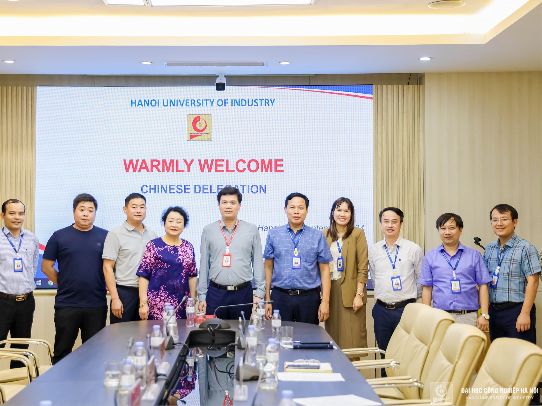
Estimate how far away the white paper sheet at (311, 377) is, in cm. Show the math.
Opposite edges: (277, 376), (341, 376)
Physical size across the line of sight ≈ 33.8 cm
Apparent size = 341 - 277 = 64 px
Focal length ≈ 530 px
Depth = focal length * physical size / apparent size = 530 * 33.8 / 64 = 279.9 cm
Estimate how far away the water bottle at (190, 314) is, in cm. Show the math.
Opposite edges: (190, 297), (189, 327)
Physical size across the line of sight ≈ 23.4 cm
Apparent size = sqrt((190 - 189)^2 + (327 - 297)^2) = 30 px
Depth = focal length * physical size / apparent size = 530 * 23.4 / 30 = 413.4 cm
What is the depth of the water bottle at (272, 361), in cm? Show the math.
Opposite edges: (269, 338), (267, 390)
Physical size across the line of sight ≈ 25.5 cm
Apparent size = sqrt((269 - 267)^2 + (390 - 338)^2) = 52 px
Depth = focal length * physical size / apparent size = 530 * 25.5 / 52 = 259.9 cm
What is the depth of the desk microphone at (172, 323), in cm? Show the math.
Opposite edges: (184, 296), (172, 347)
Physical size across the line of sight ≈ 33.3 cm
Apparent size = sqrt((184 - 172)^2 + (347 - 296)^2) = 52 px
Depth = focal length * physical size / apparent size = 530 * 33.3 / 52 = 339.4 cm
